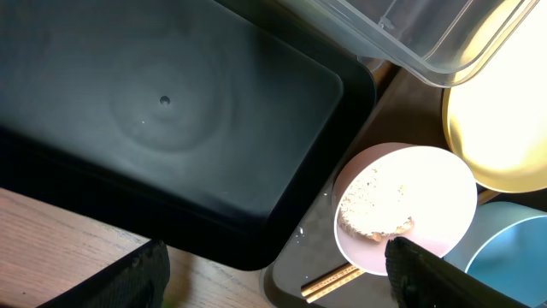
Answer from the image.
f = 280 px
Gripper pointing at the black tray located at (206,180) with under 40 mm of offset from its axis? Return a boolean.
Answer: false
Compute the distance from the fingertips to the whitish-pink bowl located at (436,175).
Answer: 203 mm
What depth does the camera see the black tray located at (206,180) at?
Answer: 245 mm
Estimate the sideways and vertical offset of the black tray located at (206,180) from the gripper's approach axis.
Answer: left 61 mm, down 56 mm
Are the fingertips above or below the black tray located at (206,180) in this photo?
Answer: below
